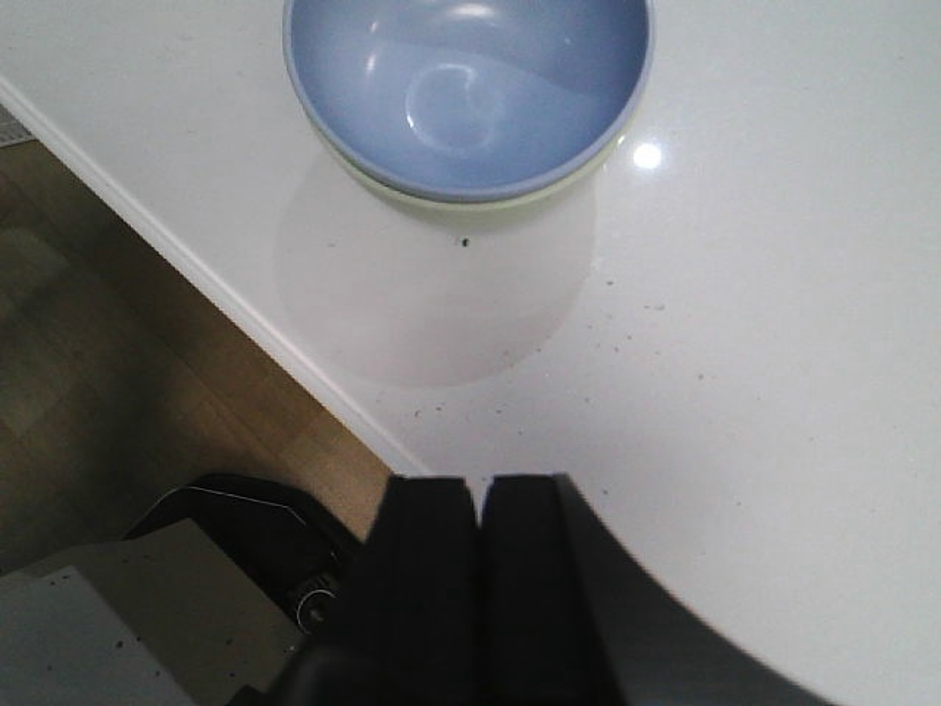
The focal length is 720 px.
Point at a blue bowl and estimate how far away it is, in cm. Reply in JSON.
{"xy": [481, 102], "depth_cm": 33.0}
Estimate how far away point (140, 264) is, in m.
1.162
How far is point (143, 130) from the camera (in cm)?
34.9
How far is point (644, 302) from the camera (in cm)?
31.2
